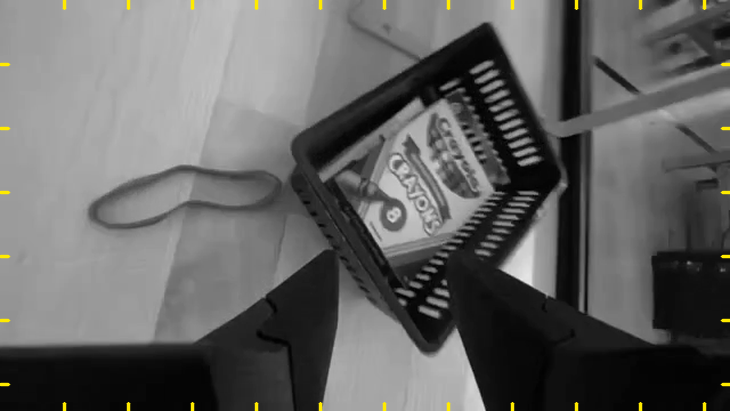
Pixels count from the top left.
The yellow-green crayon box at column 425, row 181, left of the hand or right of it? right
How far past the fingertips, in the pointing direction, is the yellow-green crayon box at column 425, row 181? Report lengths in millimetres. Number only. 109
